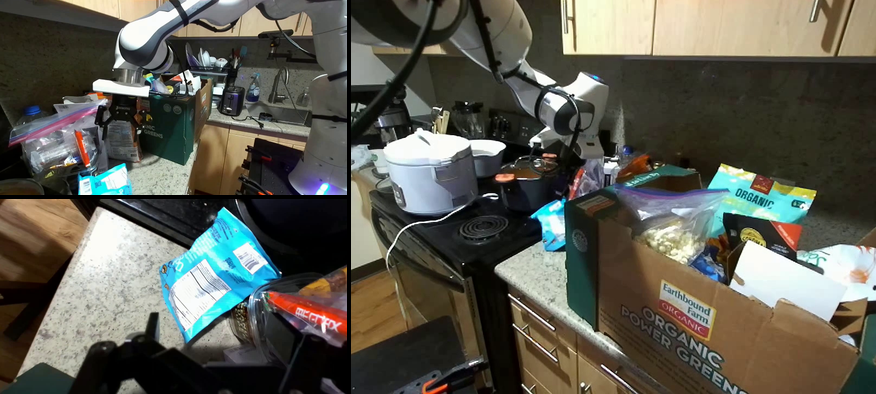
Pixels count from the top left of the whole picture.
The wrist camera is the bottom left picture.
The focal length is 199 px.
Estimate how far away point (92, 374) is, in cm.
8.7
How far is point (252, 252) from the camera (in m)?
0.259
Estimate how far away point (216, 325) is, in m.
0.371
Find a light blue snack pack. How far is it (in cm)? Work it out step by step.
Location: (206, 279)
Edge pixels: (165, 302), (255, 239)
Apparent size = √((255 − 165)² + (302 − 239)²) = 110 px
Actual size ≈ 15.2 cm
Distance = focal length × actual size / apparent size = 199 × 15.2 / 110 = 27.5 cm
